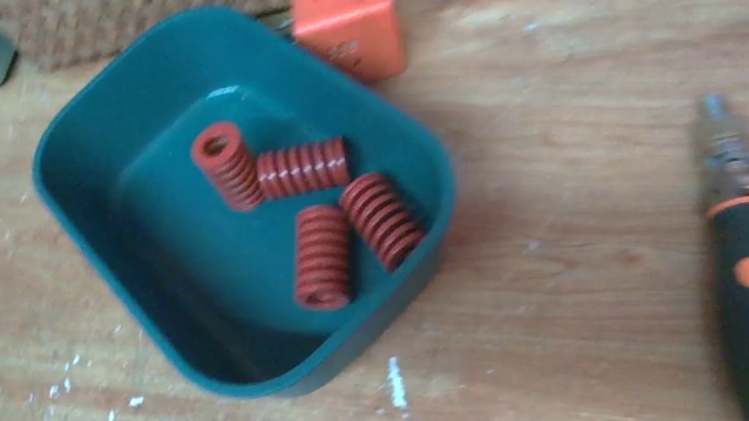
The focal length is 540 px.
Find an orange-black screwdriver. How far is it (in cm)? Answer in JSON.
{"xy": [735, 275], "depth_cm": 23.0}
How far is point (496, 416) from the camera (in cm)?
26.1
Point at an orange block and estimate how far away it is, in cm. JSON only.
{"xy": [344, 14], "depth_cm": 30.9}
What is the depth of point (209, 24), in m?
0.337
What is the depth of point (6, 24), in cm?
40.9
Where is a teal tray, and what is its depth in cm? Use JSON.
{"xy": [228, 358], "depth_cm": 30.7}
